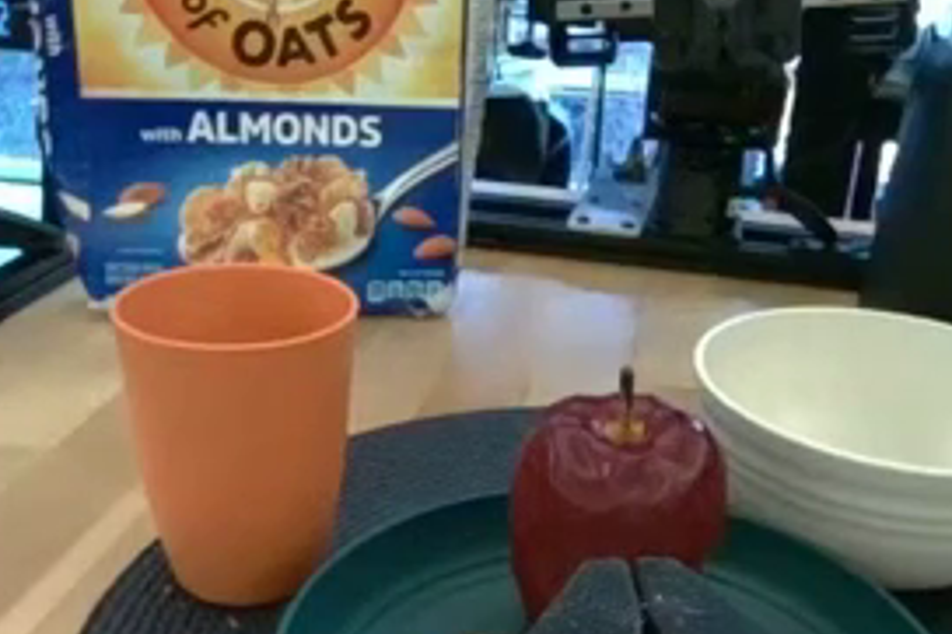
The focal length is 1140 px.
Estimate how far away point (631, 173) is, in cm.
88.5
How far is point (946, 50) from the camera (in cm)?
52.2
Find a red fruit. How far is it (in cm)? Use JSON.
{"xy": [621, 467], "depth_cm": 34.6}
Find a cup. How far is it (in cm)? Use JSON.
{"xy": [201, 362], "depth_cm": 34.5}
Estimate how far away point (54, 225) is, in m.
0.68
